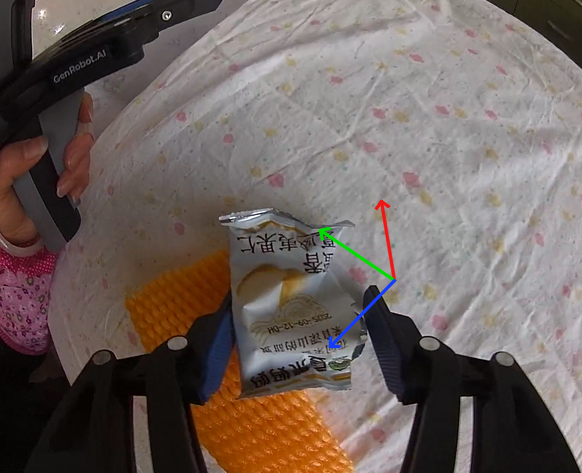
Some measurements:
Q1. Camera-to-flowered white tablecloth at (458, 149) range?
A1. 130mm.

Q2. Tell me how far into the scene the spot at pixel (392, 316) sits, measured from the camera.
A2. 89mm.

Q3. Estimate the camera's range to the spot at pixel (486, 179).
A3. 123mm.

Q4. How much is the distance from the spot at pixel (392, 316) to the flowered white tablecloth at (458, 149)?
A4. 110mm.

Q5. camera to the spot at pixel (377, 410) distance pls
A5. 111mm.

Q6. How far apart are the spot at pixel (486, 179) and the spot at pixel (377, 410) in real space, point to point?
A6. 142mm.

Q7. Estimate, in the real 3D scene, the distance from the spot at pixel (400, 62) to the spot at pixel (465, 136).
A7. 75mm.

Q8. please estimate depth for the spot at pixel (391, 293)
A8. 124mm.

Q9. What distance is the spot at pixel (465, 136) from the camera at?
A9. 131mm.

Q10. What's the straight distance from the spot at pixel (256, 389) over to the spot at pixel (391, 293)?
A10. 77mm.

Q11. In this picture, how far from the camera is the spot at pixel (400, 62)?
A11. 153mm.

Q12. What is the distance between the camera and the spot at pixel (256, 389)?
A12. 94mm.

